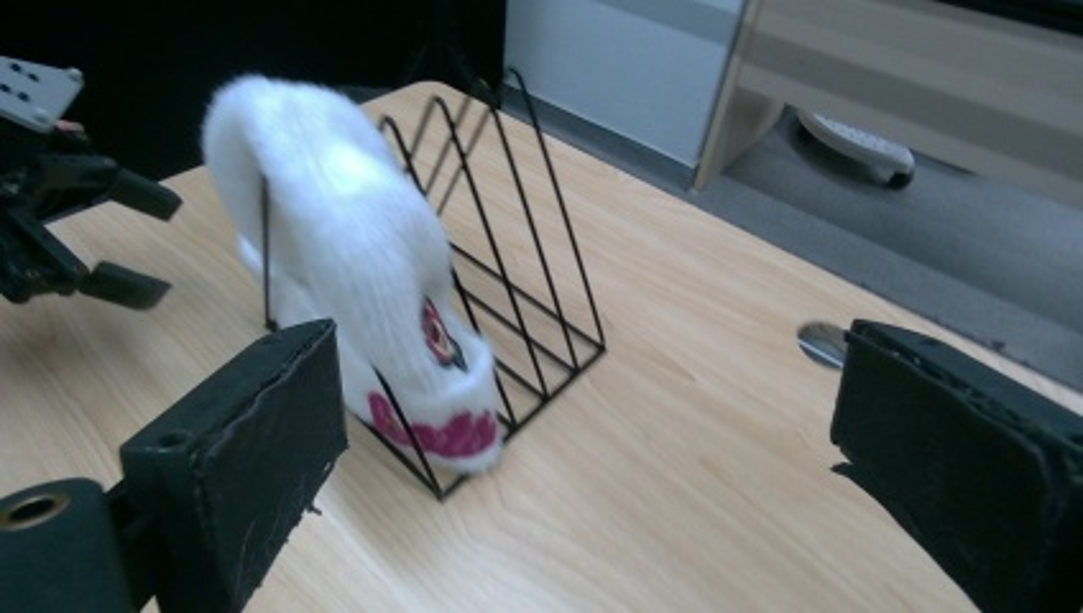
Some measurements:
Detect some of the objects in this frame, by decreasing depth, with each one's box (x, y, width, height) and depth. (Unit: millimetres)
1. black wire rack: [365, 69, 240, 432], 455 mm
2. white plush toy: [202, 77, 299, 396], 233 mm

